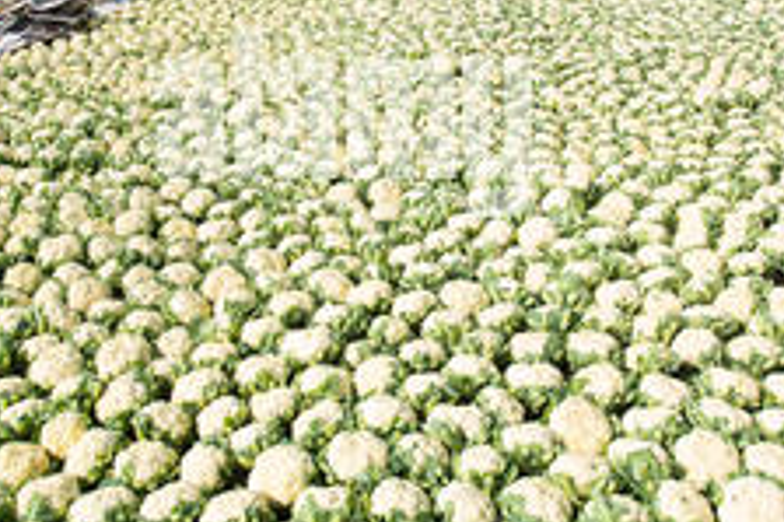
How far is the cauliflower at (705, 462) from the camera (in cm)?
261.9
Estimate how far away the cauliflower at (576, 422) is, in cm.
277.5
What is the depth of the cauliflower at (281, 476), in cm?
265.8
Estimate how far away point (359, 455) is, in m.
2.68
